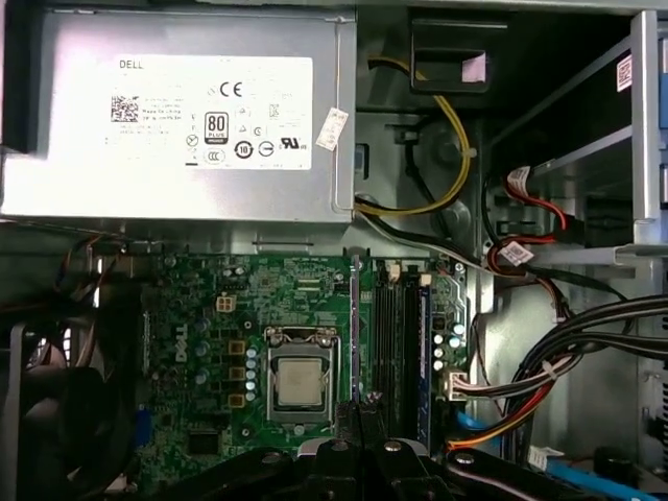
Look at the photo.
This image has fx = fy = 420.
### If the camera were focused on the white logo at (182, 338), would switching to the white label at (186, 112) mean focusing farther away?
no

### Which image direction, right or left, takes a centred tool away from the white logo at (182, 338)?
right

### To put the white label at (186, 112) dead centre, is aiming the camera a bit more to the left the correct fix?
yes

### With the least rotation, the arm should get the white label at (186, 112) off the edge of the image. Should the camera yaw left or right?
right

